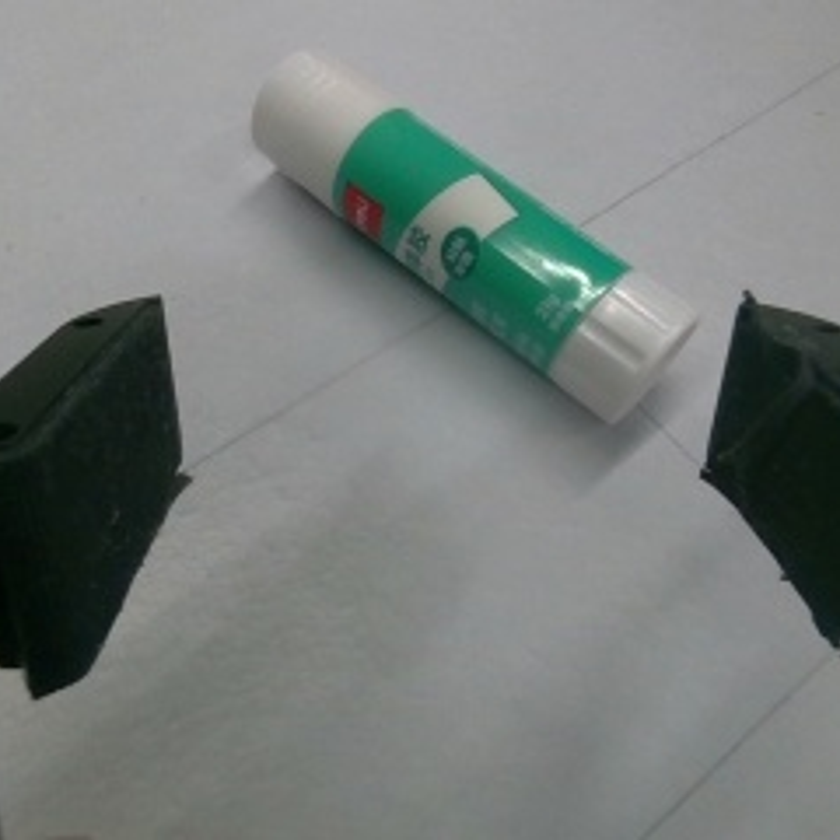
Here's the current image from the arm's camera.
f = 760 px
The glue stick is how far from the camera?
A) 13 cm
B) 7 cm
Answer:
A
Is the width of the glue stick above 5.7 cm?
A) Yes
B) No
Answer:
B
